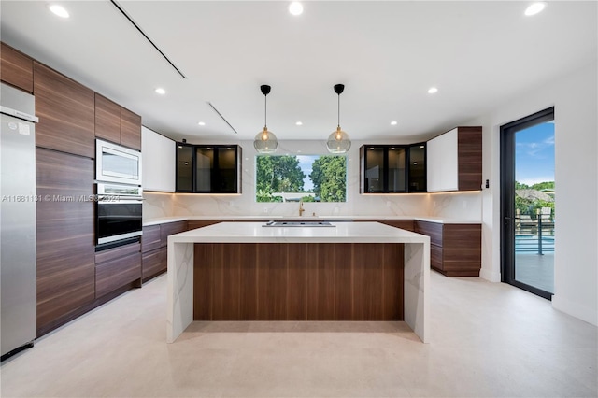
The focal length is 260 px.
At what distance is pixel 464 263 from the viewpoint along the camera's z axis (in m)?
3.99

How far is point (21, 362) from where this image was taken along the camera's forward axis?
1.84 meters

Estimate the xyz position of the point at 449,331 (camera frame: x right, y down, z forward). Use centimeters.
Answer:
(133, 117, 228)

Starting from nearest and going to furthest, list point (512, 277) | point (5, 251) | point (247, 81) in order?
point (5, 251) → point (247, 81) → point (512, 277)

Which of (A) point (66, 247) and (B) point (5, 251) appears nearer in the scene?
(B) point (5, 251)

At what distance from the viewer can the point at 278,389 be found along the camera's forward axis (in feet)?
5.16

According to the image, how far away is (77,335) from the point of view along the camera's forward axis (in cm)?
221

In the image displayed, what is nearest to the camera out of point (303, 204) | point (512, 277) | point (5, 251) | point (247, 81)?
point (5, 251)

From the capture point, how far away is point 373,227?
106 inches

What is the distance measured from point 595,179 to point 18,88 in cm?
498

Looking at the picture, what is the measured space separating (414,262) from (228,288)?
68.0 inches

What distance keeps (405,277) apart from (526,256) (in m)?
2.37

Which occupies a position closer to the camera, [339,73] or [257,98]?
[339,73]

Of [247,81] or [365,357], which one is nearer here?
[365,357]

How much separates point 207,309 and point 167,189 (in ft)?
9.31

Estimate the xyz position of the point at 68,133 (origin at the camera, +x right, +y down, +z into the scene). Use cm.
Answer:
(-211, -60, 236)

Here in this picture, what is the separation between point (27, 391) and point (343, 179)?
199 inches

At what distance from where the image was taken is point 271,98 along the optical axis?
3281 millimetres

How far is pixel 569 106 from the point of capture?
2670 mm

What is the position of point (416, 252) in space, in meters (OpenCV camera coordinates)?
(1.02, 0.47, 2.24)

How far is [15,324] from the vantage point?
6.20 feet

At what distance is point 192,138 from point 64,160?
10.3ft

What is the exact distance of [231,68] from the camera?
2.57m
